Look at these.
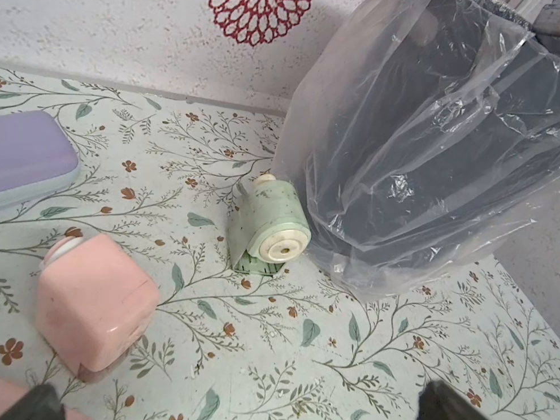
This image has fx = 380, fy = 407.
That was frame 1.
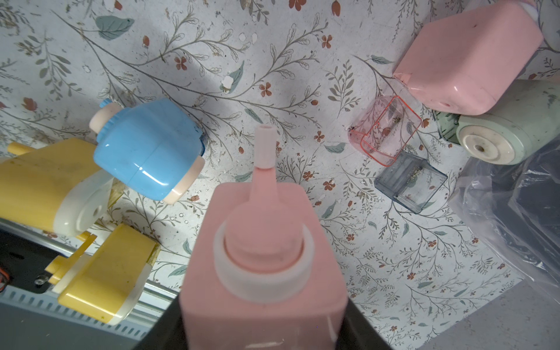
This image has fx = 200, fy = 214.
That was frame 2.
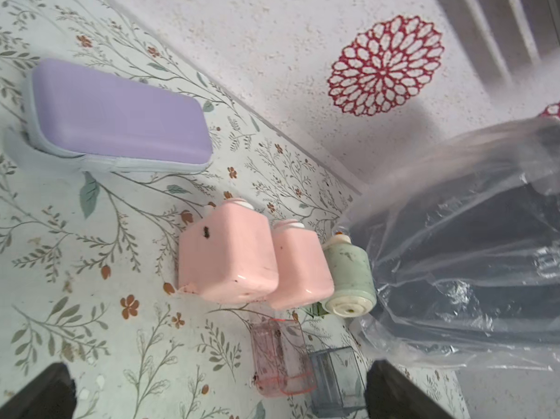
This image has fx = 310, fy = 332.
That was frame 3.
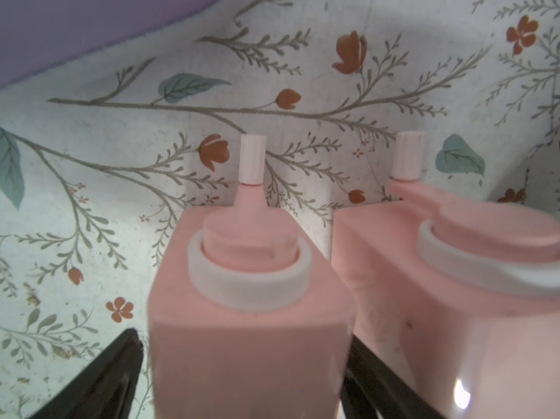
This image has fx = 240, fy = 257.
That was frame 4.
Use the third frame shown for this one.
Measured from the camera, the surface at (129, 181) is 26.4 cm away.
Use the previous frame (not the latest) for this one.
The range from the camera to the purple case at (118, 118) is 22.5 cm.
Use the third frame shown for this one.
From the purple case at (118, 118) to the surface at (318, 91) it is 38.3 cm.
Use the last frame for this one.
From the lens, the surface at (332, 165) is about 12.7 cm away.
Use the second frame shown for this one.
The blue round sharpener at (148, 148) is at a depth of 14.0 cm.
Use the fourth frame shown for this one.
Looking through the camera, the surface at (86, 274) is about 11.7 cm away.
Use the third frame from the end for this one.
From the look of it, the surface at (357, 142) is 24.2 cm from the camera.
